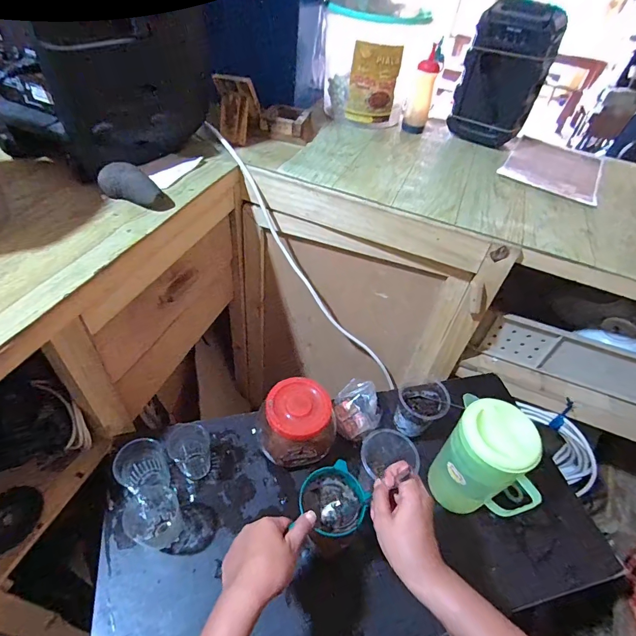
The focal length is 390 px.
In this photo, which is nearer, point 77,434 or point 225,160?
point 77,434

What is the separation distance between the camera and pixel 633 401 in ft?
2.905

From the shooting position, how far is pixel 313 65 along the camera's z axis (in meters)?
1.037

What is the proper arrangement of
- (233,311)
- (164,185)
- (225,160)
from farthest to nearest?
1. (233,311)
2. (225,160)
3. (164,185)

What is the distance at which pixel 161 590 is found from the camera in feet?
1.828

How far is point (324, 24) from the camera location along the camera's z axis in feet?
3.174

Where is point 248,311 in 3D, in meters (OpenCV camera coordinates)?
(-0.196, -0.019, 1.103)

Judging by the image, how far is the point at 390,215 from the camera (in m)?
0.762

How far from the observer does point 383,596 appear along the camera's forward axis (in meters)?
0.592

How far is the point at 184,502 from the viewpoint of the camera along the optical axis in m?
0.629

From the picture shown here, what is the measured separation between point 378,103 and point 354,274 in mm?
438

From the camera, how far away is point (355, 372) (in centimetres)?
113.5

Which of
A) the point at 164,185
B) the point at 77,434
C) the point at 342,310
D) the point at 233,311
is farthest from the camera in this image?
the point at 233,311

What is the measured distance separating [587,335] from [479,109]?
1.986 feet

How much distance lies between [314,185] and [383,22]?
0.441 metres

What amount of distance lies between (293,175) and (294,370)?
626mm

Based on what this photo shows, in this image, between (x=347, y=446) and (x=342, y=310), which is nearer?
(x=347, y=446)

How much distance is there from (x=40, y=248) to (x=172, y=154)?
346 millimetres

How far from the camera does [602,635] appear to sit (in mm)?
810

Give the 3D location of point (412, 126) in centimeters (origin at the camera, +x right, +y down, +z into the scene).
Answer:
(25.5, -51.3, 104.8)

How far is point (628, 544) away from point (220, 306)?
3.718 ft

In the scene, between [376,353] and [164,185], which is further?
[376,353]

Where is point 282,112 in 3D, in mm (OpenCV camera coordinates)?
(-86, -498, 946)
